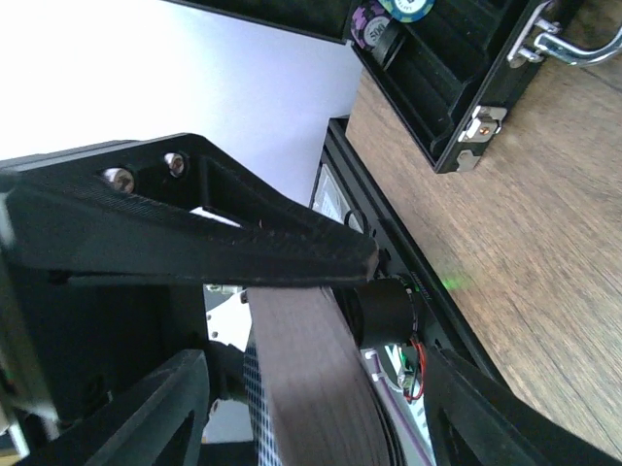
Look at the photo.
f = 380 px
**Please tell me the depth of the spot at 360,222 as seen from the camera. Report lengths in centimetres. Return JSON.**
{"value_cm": 45.8}

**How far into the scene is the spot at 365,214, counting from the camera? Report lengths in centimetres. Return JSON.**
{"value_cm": 45.6}

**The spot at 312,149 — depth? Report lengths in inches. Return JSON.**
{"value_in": 22.8}

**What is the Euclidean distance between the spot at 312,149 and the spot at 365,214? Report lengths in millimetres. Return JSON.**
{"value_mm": 175}

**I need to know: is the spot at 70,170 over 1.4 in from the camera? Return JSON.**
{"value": true}

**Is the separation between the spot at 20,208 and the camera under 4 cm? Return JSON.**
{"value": false}

